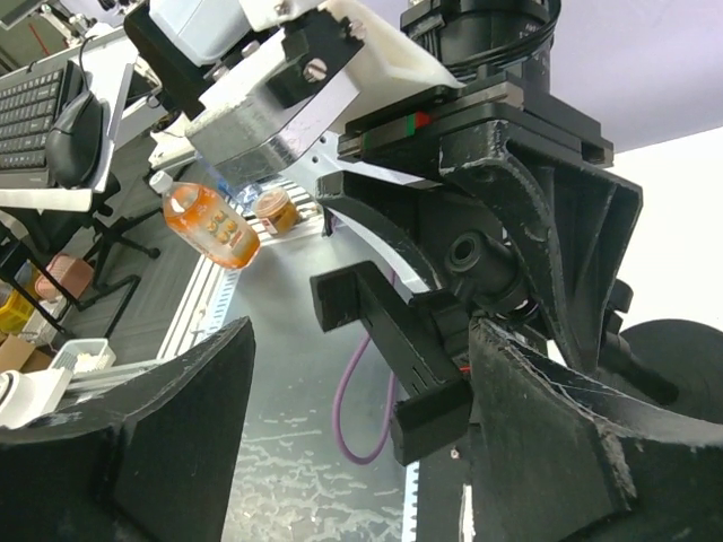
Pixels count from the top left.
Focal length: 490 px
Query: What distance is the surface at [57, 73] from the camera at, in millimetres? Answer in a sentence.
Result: The depth is 551 mm.
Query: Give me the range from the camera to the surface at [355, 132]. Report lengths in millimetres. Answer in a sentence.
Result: It's roughly 182 mm from the lens.
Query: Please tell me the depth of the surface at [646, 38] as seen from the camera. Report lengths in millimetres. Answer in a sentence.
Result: It's roughly 575 mm from the lens.
